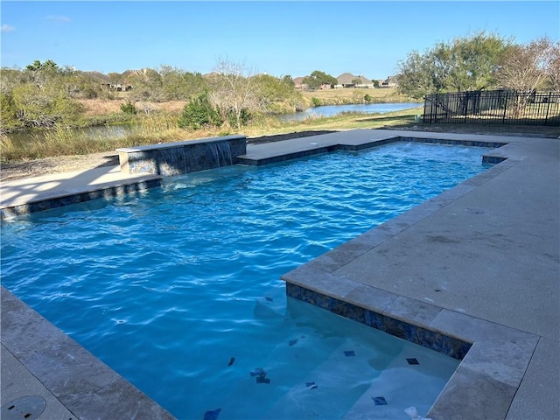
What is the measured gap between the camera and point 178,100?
1617 inches

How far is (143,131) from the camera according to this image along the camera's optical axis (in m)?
15.6

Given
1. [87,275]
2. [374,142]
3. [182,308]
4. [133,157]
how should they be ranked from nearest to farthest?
[182,308]
[87,275]
[133,157]
[374,142]

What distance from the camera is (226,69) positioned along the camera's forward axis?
71.1ft

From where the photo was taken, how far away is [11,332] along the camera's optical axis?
2912mm

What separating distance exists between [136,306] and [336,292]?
6.67 ft

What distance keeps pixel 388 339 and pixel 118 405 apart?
193 centimetres

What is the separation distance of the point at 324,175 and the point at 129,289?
5.80 metres

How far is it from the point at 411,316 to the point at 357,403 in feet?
2.42

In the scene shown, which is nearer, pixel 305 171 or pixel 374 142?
pixel 305 171

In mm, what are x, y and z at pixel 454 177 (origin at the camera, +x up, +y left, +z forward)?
(698, -3711, 8547)

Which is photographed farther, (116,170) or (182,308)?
(116,170)

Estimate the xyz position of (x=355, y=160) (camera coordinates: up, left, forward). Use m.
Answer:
(1.32, -2.02, 10.73)

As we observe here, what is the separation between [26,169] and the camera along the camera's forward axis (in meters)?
10.1

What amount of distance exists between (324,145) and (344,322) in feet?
30.1

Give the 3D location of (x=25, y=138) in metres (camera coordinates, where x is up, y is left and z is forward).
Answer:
(2.95, 10.50, 16.61)

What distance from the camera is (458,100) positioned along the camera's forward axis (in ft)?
63.5

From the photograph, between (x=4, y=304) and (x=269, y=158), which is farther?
(x=269, y=158)

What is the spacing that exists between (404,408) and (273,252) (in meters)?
2.85

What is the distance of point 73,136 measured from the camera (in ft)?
44.3

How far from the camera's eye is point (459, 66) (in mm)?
23375

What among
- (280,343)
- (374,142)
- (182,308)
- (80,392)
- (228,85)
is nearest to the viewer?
(80,392)

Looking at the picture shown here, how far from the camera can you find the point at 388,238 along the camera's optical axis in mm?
4492
